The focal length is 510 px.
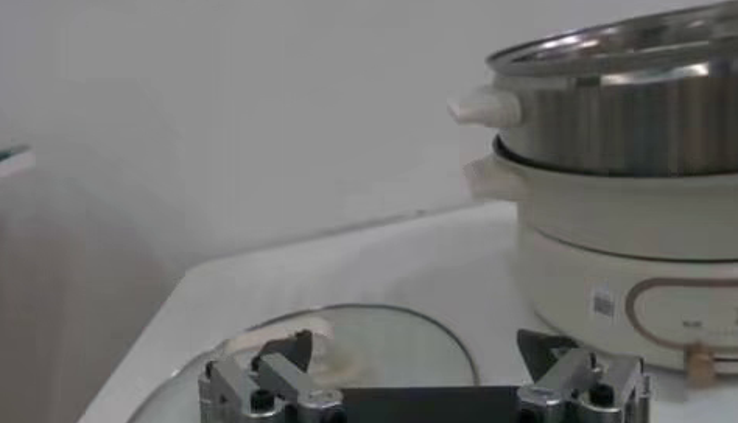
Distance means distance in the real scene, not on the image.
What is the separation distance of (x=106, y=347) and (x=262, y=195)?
35.0cm

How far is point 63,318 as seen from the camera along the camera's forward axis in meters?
0.77

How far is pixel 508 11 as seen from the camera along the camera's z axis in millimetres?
646

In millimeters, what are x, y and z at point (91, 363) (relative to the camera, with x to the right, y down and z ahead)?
(-429, 234, 798)

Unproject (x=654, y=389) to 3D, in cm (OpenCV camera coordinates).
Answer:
(19.3, 12.1, 33.4)

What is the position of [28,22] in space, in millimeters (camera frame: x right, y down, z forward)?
(-418, -232, 644)

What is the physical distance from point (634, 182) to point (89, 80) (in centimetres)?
65.1

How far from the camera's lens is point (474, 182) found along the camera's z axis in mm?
419

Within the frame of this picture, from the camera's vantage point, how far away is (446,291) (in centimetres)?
51.9

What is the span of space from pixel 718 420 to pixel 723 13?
0.36 m

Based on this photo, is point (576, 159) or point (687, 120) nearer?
point (687, 120)

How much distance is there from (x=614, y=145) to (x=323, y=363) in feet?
0.82

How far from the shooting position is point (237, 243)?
2.438 feet

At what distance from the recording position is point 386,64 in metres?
0.67

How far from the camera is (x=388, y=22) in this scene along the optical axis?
2.132 feet

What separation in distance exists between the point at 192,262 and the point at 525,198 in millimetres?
530

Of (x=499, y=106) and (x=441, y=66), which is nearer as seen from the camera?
(x=499, y=106)

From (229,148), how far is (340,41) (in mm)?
205

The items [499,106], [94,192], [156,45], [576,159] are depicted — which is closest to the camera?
[576,159]

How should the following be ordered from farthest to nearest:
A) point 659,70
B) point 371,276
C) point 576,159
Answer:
point 371,276 → point 576,159 → point 659,70

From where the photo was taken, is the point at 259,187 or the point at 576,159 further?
the point at 259,187

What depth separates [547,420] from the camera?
6.07 inches

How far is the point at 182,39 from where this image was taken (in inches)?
25.72
